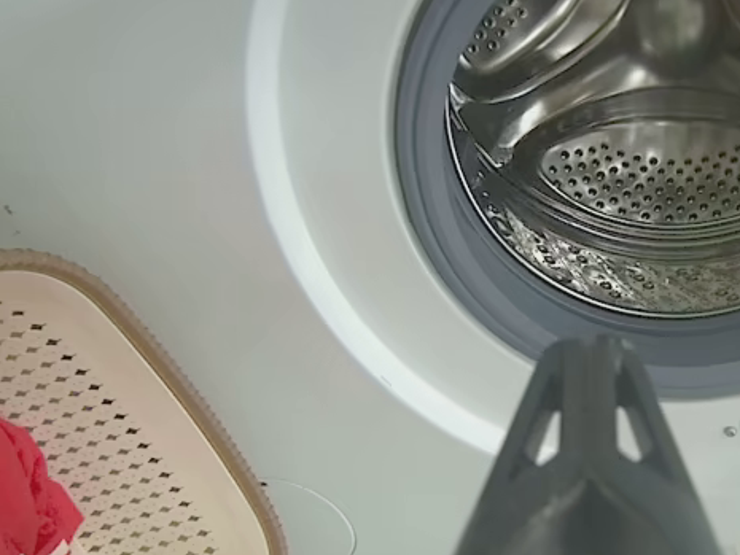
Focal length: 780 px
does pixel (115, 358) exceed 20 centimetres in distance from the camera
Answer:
Yes.
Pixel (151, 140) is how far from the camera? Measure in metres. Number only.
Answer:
0.525
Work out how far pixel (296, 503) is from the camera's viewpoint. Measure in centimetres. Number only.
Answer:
66.8
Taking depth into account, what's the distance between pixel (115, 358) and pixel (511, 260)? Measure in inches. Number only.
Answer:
10.1
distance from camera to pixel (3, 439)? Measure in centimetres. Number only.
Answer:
56.2
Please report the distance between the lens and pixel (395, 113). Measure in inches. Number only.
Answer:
19.1
